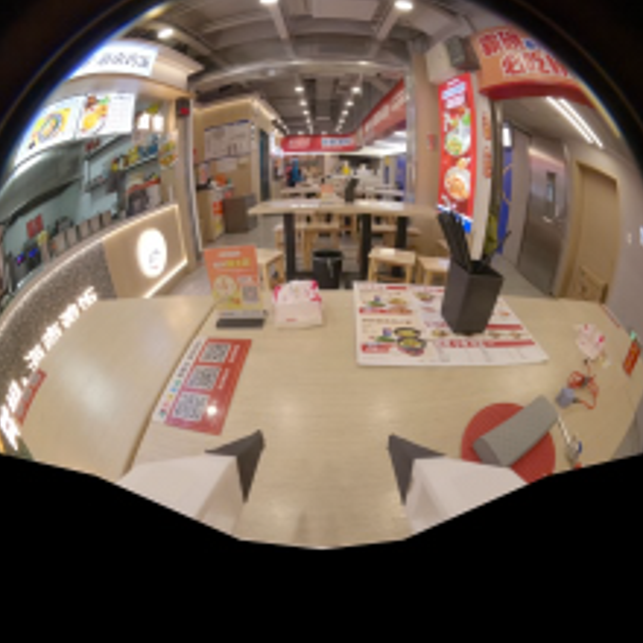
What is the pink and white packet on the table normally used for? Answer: It looks like a pack of tissues, normally used for wiping hands and mouths.
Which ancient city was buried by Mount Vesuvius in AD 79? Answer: Pompeii was buried by the eruption, along with nearby towns such as Herculaneum.
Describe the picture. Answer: A two-jawed gripper reaches over a light wooden table in a food court, with menus, a tissue packet and a dark container on it, and food stalls and more tables beyond.
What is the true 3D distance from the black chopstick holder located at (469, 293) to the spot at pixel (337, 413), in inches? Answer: 12.0 inches or so.
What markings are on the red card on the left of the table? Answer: It has three square QR codes printed in a column.
